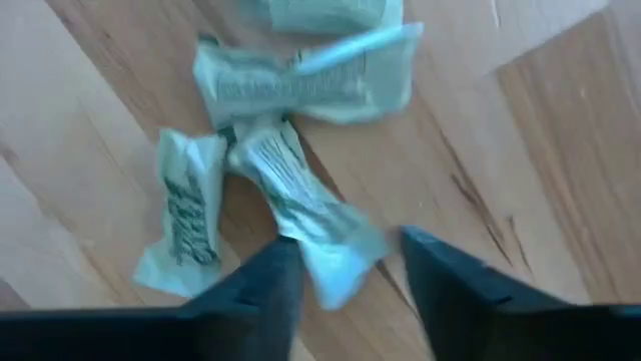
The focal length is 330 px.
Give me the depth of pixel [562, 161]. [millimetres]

98 mm

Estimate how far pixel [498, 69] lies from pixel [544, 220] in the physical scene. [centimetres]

5.1 cm

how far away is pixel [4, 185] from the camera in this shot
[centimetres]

11.4 cm

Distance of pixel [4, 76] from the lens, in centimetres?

10.2 cm

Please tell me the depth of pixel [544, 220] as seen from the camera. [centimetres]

10.4 cm

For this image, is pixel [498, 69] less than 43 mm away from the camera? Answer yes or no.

no

